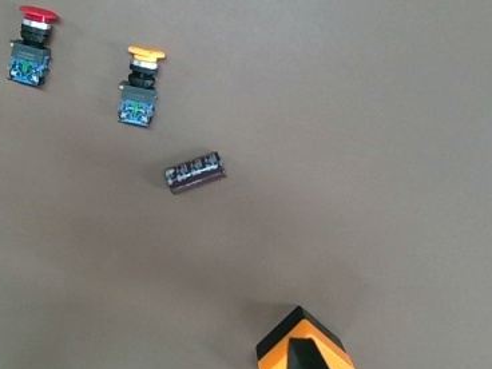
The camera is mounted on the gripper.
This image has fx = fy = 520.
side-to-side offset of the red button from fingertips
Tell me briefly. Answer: Taken left-right from the claw, the red button is located 12.5 cm to the left.
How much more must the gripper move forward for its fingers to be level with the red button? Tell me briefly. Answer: Looking down the gripper's axis, the fingertips are behind the red button by 37.6 cm.
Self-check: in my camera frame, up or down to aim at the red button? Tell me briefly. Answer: Going by the hand-eye camera, the hand must shift toward the red button up.
